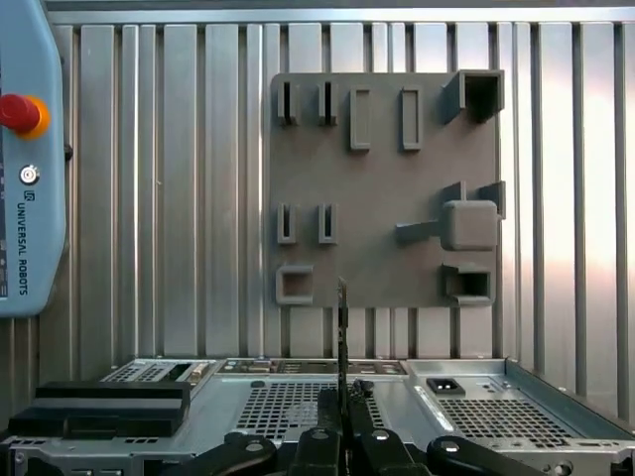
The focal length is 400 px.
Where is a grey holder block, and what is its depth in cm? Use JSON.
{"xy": [474, 93], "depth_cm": 35.5}
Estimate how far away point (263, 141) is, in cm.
36.6
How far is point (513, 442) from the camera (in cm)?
21.6
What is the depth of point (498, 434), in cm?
23.1
